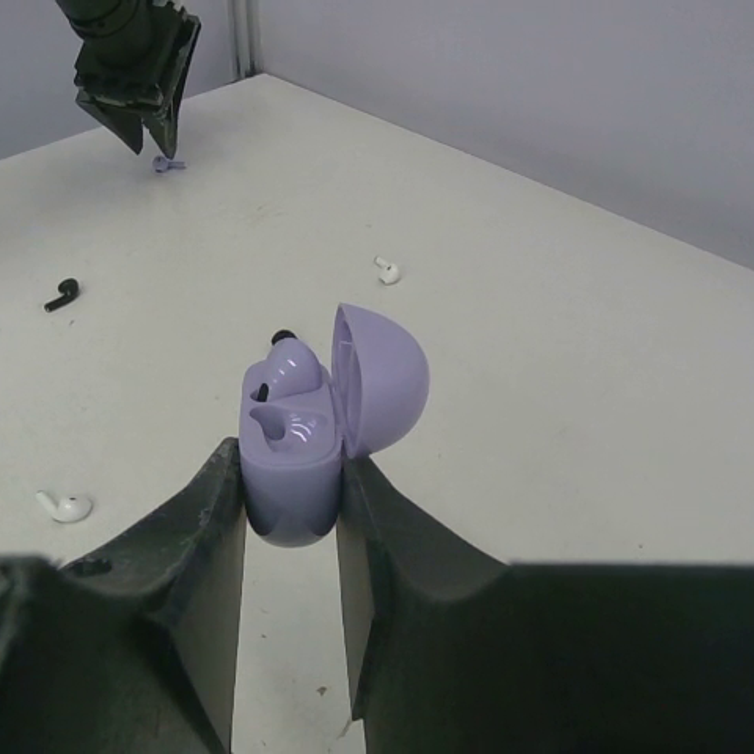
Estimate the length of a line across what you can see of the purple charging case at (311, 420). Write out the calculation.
True size ≈ 4.7 cm
Opposite edges: (246, 502), (392, 321)
Size in the image = √((392 - 246)² + (502 - 321)²) = 233 px
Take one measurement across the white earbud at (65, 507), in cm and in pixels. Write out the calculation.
True size ≈ 2.6 cm
Opposite edges: (43, 506), (90, 510)
Size in the image = √((90 - 43)² + (510 - 506)²) = 47 px
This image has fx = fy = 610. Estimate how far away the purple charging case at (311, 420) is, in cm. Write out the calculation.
Distance = focal length × true size / size in the image = 610 × 4.7 / 233 = 12.3 cm
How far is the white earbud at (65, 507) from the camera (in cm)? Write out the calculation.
Distance = focal length × true size / size in the image = 610 × 2.6 / 47 = 33.7 cm
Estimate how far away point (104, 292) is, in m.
0.463
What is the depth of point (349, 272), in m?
0.479
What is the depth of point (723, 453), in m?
0.352
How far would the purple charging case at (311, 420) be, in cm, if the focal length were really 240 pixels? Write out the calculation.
Distance = focal length × true size / size in the image = 240 × 4.7 / 233 = 4.8 cm
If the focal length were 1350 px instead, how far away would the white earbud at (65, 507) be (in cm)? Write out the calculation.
Distance = focal length × true size / size in the image = 1350 × 2.6 / 47 = 74.7 cm
